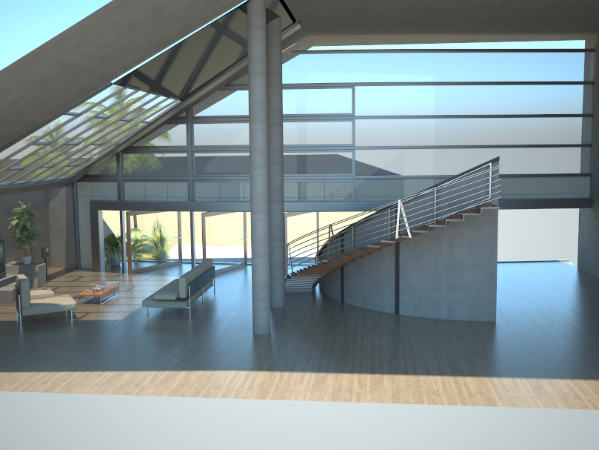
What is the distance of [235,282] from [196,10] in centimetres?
902

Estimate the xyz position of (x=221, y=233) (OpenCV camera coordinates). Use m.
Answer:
(-2.43, 0.25, 20.56)

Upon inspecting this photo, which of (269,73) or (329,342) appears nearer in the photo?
(329,342)

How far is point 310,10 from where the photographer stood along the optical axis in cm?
1549

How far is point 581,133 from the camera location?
19.8 metres

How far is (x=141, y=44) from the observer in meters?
12.3

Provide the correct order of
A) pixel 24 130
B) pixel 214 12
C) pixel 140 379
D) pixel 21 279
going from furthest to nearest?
pixel 21 279 > pixel 24 130 > pixel 214 12 > pixel 140 379

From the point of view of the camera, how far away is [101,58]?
11.9m

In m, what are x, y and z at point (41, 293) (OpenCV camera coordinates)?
(-6.02, 1.61, 15.41)

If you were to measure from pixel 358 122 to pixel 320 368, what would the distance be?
31.7 feet

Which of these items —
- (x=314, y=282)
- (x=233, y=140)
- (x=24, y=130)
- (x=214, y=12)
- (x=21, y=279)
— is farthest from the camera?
(x=233, y=140)

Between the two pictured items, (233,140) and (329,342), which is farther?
(233,140)

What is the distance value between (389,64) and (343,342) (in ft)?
31.1

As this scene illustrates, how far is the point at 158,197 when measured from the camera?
20.5 meters

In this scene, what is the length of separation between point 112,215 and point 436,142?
25.2 meters

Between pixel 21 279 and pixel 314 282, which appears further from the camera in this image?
pixel 314 282

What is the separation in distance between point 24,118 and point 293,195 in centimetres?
872

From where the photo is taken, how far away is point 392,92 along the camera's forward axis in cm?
1931

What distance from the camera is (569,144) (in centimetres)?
1971

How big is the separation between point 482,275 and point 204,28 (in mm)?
7911

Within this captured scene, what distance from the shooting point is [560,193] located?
1992cm

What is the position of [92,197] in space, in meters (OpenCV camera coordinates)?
(-6.66, -0.88, 21.19)

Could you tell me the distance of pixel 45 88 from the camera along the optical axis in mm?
11880
